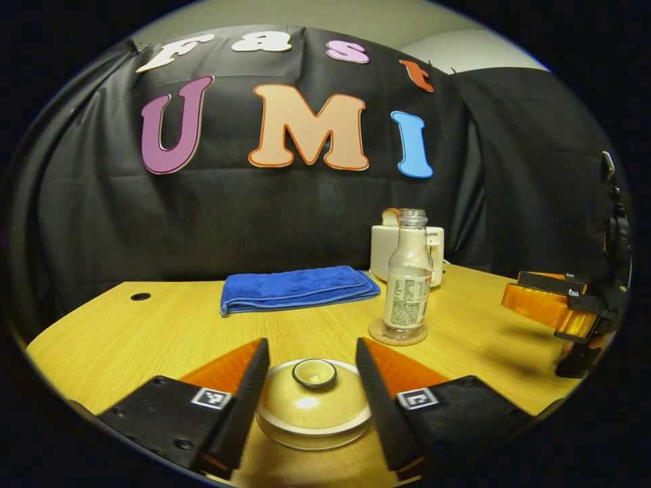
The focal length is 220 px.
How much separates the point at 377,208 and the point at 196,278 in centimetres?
57.4

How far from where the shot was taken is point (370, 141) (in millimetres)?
589

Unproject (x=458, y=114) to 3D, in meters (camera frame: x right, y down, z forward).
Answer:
(0.590, -0.637, 0.650)

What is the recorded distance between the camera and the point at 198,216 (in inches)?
19.77

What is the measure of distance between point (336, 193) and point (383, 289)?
1.041ft

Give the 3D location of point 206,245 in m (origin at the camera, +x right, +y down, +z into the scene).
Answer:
(-0.319, 0.002, 0.521)

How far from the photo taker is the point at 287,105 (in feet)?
1.641

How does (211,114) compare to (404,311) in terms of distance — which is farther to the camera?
(211,114)

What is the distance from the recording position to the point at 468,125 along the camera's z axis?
2.195 feet

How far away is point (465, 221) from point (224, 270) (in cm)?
85.8

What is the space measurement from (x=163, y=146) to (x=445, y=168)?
91.7 cm

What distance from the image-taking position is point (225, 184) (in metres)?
0.507

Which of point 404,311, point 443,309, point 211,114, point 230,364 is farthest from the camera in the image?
point 211,114

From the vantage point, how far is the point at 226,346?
245 millimetres

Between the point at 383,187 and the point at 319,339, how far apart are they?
521 millimetres

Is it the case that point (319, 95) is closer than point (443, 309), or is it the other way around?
point (443, 309)

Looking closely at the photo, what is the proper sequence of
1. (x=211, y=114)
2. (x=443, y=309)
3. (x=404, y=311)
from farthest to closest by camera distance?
(x=211, y=114)
(x=443, y=309)
(x=404, y=311)

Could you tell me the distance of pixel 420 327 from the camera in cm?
26.5

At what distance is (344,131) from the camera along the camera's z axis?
56.3 centimetres

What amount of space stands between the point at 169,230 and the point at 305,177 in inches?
16.22

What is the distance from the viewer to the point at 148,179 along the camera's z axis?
17.09 inches

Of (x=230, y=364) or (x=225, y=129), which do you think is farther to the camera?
(x=225, y=129)

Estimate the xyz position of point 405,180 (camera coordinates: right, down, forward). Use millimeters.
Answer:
(259, -230, 636)
